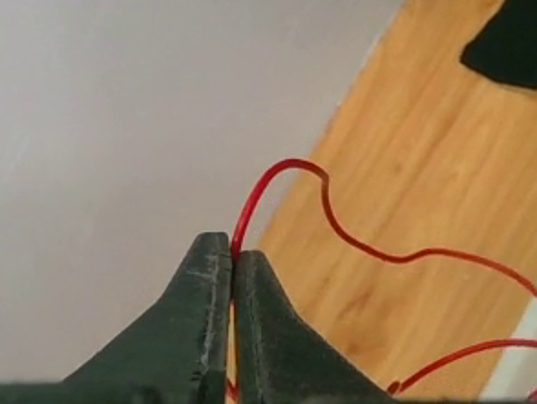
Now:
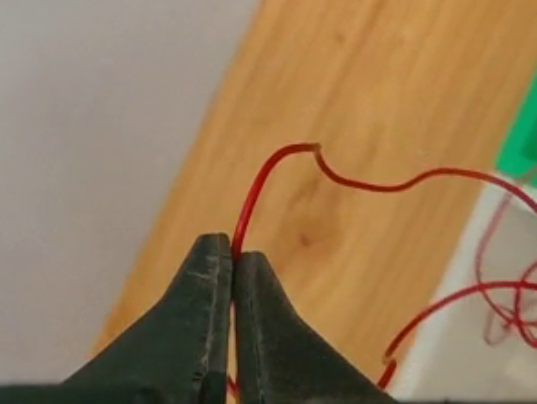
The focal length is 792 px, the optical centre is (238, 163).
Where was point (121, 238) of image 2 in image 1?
hidden
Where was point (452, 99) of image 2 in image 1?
[497, 231]
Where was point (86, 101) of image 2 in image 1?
[164, 202]
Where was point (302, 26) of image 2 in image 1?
[362, 154]
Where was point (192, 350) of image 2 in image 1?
on the gripper
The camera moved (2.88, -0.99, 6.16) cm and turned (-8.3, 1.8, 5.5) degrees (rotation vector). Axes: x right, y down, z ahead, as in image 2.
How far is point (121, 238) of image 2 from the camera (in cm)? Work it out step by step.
Match in image 1: hidden, so can't triangulate
Depth ≈ 64.3 cm
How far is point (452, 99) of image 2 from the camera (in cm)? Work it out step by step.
Match in image 1: (497, 231)
Lens distortion: small
With the camera's turn undone = (497, 231) rotated by (8.3, -1.8, -5.5) degrees = (470, 92)
Parallax in x = 470 - 452 = 18 px
Pixels from centre = 470 - 238 = 232 px
Depth = (focal length * move right - pixels from centre * move ahead) / parallax = (792 * 2.88 - 232 * 6.16) / 18 = (2280.96 - 1429.12) / 18 = 851.84 / 18 = 47.3 cm
